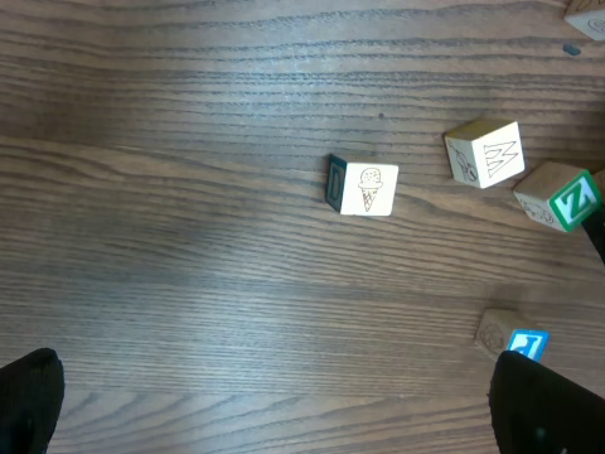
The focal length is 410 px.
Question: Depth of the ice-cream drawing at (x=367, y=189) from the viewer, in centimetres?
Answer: 22.8 cm

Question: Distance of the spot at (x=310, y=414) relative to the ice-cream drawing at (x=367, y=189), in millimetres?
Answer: 183 mm

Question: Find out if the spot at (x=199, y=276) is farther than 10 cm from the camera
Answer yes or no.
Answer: yes

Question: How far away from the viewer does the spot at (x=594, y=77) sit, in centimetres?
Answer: 27.6 cm

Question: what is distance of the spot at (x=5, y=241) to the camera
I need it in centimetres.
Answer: 21.6 cm

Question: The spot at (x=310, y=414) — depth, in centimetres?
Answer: 31.0 cm

